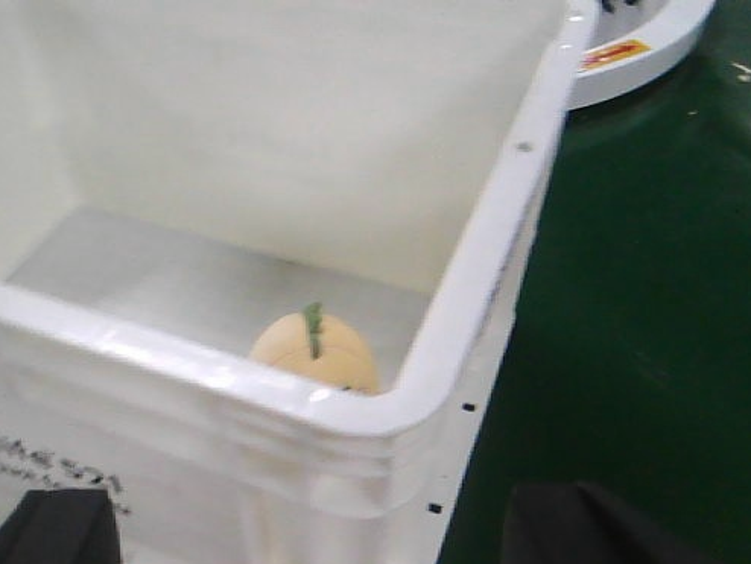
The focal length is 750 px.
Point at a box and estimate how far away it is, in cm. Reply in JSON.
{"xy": [82, 193], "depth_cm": 58.7}
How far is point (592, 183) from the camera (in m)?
0.583
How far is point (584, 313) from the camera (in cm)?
49.5
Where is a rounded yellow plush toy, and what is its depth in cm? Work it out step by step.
Pixel: (307, 342)
Edge pixels: (270, 326), (372, 360)
Apparent size = √((372 - 270)² + (360 - 326)²) = 108 px
Real size ≈ 6.1 cm
Depth = focal length × real size / apparent size = 750 × 6.1 / 108 = 42.4 cm
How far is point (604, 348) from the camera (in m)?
0.475
